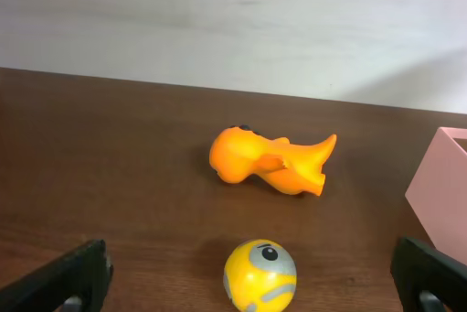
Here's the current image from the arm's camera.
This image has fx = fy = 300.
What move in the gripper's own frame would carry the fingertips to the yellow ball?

0.2 inches right; 4.1 inches down; 3.5 inches forward

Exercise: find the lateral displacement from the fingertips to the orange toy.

1.4 inches right

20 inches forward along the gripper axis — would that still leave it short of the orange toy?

Nope

